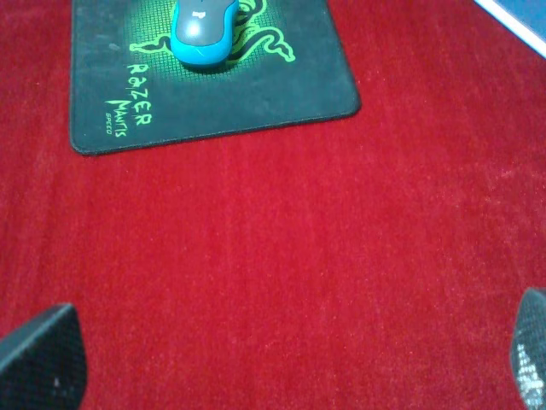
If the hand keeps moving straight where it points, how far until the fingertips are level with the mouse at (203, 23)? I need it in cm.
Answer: approx. 37.5 centimeters
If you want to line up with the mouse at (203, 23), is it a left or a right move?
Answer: left
